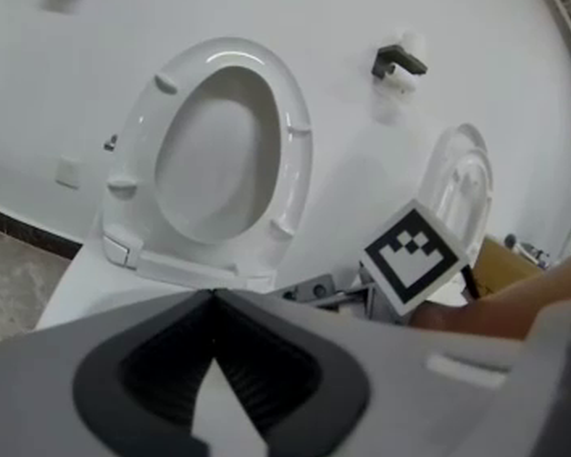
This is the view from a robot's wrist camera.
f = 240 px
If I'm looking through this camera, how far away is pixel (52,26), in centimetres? ~33.5 cm
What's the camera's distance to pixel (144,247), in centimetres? ~37.3 cm
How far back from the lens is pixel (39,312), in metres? ~0.487 m
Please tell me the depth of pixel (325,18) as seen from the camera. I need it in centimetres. ~62.9 cm
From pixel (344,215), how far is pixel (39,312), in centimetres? ~109.8 cm
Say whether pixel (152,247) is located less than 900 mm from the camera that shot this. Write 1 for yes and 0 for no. 1
